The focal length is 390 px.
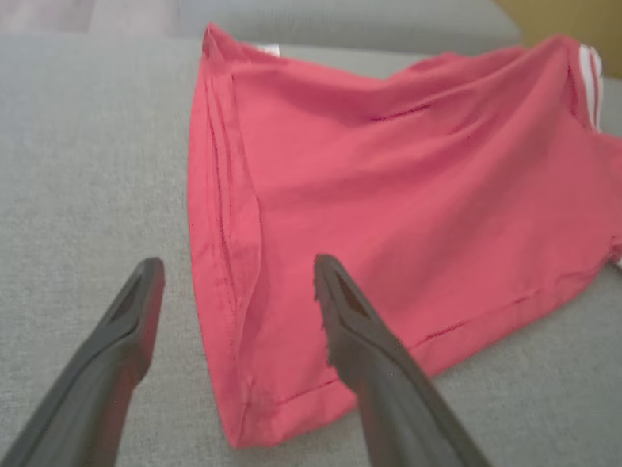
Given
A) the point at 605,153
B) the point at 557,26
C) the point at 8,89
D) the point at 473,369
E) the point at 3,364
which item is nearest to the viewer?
the point at 3,364

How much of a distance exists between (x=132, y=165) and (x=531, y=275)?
0.247 metres

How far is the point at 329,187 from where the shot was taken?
0.813 feet

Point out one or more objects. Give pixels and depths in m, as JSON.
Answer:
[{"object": "hem", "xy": [237, 281], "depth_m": 0.188}]

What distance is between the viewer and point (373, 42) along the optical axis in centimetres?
62.2

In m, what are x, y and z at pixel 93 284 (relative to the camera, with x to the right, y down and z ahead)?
(-0.106, 0.025, 0.174)

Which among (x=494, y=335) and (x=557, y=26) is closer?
(x=494, y=335)

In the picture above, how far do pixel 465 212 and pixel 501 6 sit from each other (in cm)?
78.9

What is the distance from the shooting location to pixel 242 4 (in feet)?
1.848

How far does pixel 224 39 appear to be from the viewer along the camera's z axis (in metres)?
0.312

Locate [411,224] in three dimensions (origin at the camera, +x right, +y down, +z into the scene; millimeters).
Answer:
(55, -5, 233)

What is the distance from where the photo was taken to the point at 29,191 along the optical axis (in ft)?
0.643

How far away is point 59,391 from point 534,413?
221 mm

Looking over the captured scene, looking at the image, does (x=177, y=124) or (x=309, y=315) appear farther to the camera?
(x=177, y=124)

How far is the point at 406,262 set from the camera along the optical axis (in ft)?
0.725

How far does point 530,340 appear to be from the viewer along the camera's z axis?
23.1 cm

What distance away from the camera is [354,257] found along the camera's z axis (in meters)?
0.210

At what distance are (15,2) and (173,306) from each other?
4.684 feet
